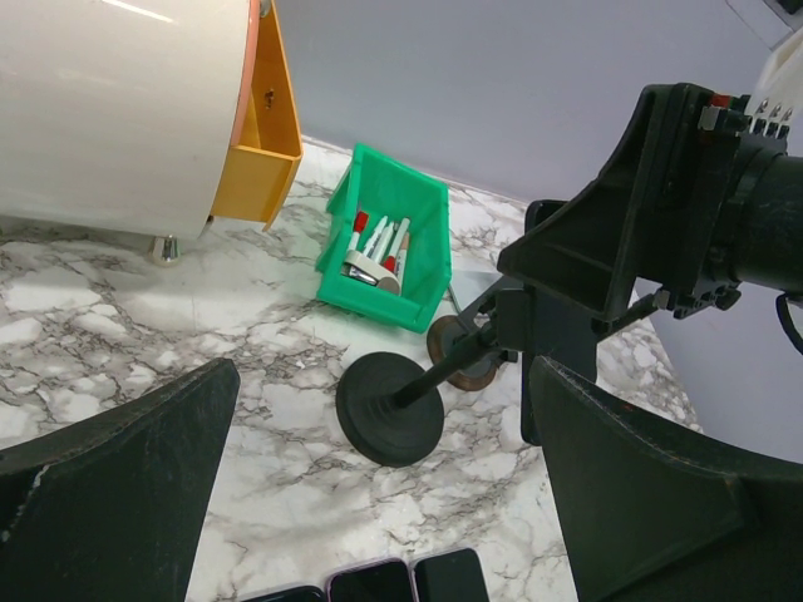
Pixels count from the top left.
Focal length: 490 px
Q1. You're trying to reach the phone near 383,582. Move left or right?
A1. left

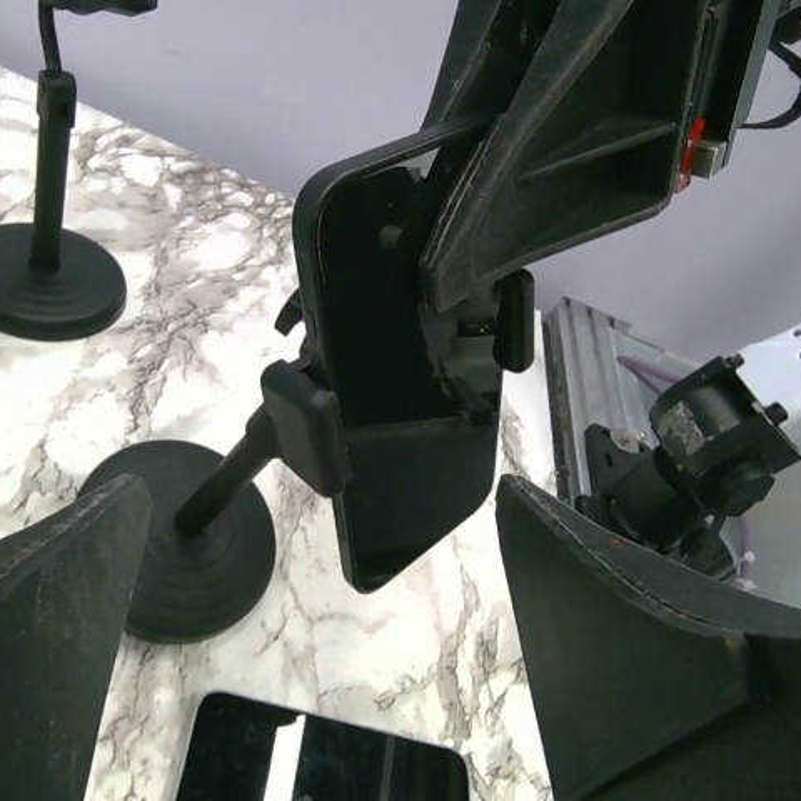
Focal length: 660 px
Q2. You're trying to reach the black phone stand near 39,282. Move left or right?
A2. left

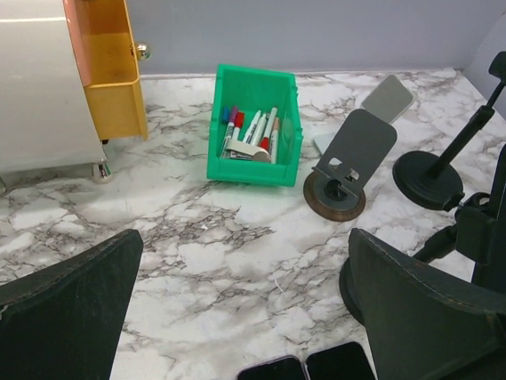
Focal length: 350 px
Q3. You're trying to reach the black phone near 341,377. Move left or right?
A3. right

